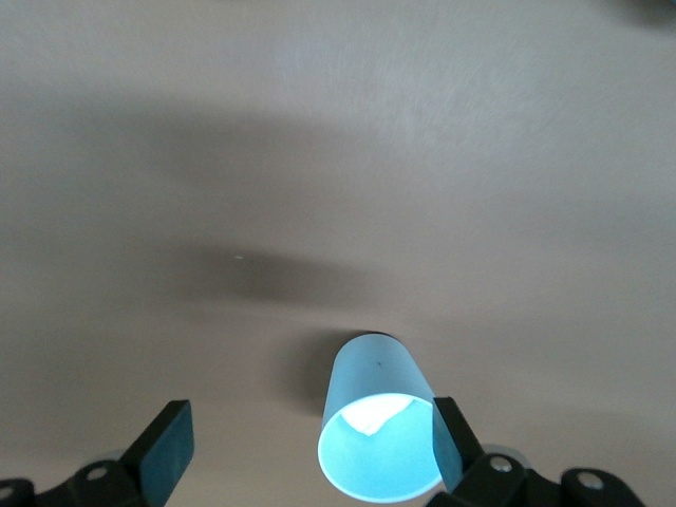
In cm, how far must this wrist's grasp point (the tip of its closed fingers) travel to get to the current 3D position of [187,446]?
4.9

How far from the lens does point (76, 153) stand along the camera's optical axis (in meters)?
0.245

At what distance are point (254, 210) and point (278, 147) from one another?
42 mm

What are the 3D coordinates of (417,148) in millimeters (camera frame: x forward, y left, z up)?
(248, -47, 65)

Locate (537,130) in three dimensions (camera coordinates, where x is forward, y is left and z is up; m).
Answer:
(0.246, -0.119, 0.076)

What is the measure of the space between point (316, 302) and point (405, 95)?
14.3cm

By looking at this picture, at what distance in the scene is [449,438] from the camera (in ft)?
0.401

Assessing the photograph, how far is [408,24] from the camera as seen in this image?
0.740 feet

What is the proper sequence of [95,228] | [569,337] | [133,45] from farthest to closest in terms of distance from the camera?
[569,337] → [95,228] → [133,45]

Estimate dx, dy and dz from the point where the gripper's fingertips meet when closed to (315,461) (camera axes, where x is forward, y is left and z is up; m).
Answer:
(0.162, 0.010, -0.105)

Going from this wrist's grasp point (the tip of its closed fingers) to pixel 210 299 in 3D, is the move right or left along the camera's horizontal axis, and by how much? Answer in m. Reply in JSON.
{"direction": "left", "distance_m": 0.078}

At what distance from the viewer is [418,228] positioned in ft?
0.868

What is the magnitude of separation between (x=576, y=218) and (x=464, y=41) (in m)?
0.132

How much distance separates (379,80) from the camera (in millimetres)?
235

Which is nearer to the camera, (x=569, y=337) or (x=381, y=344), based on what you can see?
(x=381, y=344)

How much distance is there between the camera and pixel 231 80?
233mm

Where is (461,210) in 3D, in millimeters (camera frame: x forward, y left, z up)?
(261, -77, 28)

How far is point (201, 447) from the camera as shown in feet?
1.049

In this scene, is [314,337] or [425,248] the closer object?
[425,248]

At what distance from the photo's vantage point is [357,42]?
0.228 m

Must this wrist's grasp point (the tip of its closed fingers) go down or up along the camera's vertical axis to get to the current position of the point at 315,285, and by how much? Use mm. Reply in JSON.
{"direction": "up", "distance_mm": 39}

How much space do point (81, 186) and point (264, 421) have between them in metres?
0.208

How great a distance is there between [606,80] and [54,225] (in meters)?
0.350

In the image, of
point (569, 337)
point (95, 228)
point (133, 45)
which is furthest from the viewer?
point (569, 337)

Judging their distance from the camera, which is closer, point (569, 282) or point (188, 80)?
point (188, 80)

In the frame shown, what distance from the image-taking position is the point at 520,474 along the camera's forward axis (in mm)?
100

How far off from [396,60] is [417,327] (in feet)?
0.568
